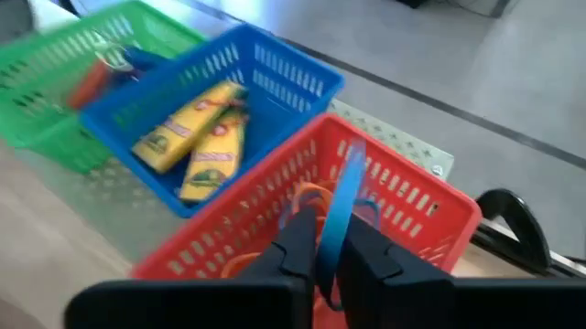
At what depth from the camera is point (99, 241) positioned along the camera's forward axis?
34.0 centimetres

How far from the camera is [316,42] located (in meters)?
2.05

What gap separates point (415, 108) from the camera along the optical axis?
5.721 feet

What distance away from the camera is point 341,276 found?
8.5 centimetres

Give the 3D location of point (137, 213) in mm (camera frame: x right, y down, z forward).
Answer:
(-119, 36, 215)

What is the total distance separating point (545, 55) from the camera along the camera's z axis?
2.13m

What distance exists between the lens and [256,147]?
0.830 feet

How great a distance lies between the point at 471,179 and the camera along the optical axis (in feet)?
4.79

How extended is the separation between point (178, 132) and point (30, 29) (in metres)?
0.28

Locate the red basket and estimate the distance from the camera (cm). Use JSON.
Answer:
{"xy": [413, 210], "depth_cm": 19.0}

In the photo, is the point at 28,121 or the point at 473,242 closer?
the point at 28,121

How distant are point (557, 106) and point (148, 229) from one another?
2.38m

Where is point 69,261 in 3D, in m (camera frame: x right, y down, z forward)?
(-0.258, 0.110, 0.326)

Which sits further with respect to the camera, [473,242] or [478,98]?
[478,98]

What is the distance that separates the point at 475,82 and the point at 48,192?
2.20 m

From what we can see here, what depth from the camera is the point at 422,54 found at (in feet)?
6.76

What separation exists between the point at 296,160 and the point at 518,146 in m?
1.87

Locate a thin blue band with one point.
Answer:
[345, 197]

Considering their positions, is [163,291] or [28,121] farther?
[28,121]
